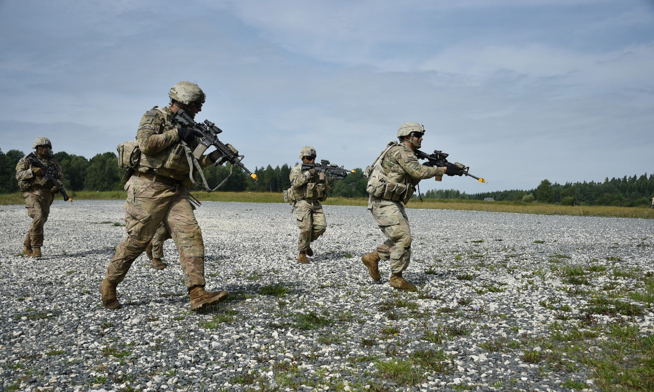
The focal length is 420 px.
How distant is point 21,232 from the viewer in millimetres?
19109

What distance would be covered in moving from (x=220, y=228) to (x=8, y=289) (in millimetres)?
13501

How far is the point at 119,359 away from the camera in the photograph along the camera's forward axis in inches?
198

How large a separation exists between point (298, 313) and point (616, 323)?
15.3 feet

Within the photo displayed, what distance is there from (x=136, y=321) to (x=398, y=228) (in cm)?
490

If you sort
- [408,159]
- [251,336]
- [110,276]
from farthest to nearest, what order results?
[408,159] > [110,276] > [251,336]

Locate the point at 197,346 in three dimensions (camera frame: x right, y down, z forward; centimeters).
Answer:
(-167, 195, 539)

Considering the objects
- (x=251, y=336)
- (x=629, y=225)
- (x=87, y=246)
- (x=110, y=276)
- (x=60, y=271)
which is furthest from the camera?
(x=629, y=225)

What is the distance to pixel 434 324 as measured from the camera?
20.3 feet

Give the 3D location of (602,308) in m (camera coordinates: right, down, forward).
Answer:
(4.38, 1.80, 6.63)

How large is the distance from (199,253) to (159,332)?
127 centimetres

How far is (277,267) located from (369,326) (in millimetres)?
5274

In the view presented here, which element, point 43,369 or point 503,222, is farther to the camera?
point 503,222

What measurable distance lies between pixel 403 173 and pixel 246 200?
52807 mm

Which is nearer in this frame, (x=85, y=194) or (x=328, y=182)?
(x=328, y=182)

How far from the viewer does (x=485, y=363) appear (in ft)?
15.8

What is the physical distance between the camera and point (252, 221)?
2648cm

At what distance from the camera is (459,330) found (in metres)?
5.84

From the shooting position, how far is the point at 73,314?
6754 mm

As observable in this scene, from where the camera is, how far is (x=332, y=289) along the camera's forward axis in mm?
8531

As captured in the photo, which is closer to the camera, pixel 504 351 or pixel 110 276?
pixel 504 351

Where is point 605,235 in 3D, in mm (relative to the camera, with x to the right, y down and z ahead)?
(13082, 1862, 19562)

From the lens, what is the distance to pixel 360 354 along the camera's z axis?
202 inches
